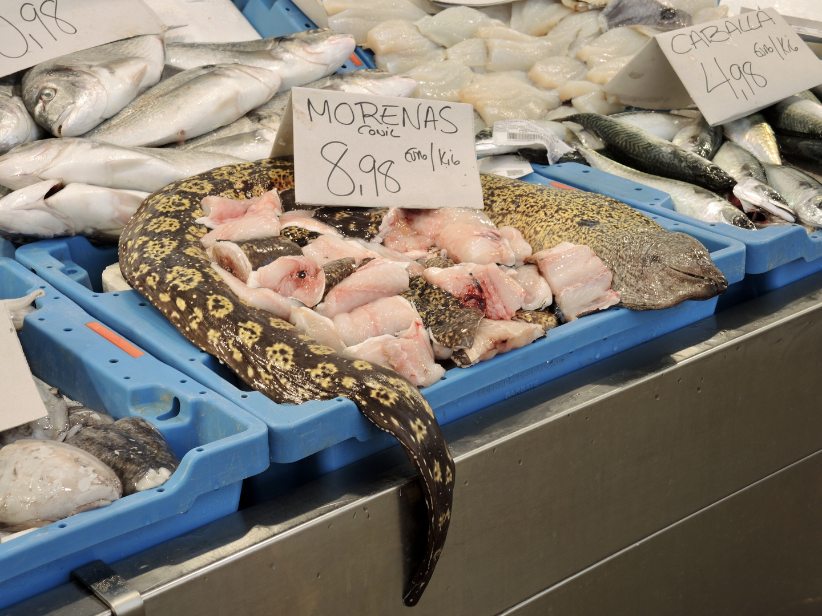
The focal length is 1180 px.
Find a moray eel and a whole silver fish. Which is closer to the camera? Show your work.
Moray eel: pixel (270, 337), depth ≈ 92.2 cm
Whole silver fish: pixel (270, 113), depth ≈ 142.7 cm
Depths: 92.2 < 142.7
Answer: moray eel
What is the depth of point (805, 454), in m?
1.213
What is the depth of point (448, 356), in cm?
95.0
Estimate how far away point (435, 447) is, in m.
0.858
